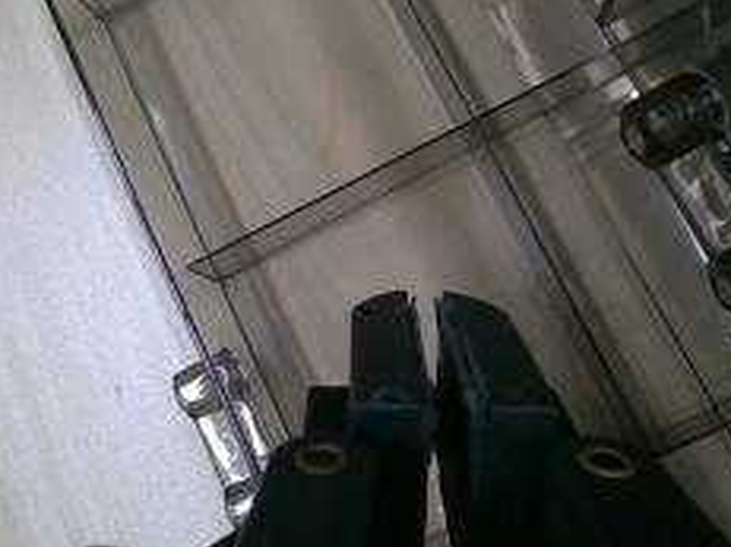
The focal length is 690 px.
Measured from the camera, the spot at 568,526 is 6.3 cm away.
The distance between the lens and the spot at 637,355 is 14.6 cm.
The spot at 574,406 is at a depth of 14.6 cm.
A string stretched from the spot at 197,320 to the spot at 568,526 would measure 11.0 cm.
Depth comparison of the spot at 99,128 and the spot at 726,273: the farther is the spot at 99,128.
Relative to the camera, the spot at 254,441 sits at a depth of 13.5 cm.
